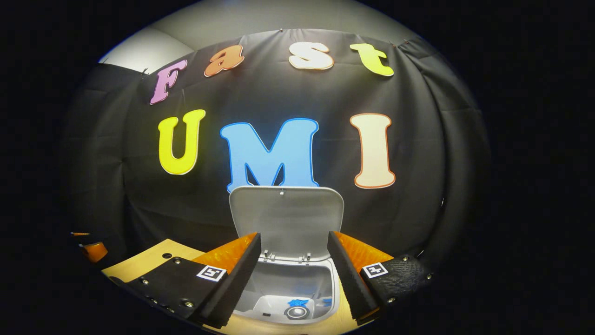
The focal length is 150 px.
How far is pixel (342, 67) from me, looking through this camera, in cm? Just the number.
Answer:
43.4
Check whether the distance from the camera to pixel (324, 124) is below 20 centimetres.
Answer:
No
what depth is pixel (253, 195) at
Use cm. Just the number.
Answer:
22.4
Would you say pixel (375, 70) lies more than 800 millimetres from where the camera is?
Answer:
No
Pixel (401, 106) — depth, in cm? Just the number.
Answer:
42.9
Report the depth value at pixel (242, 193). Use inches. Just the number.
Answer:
8.8
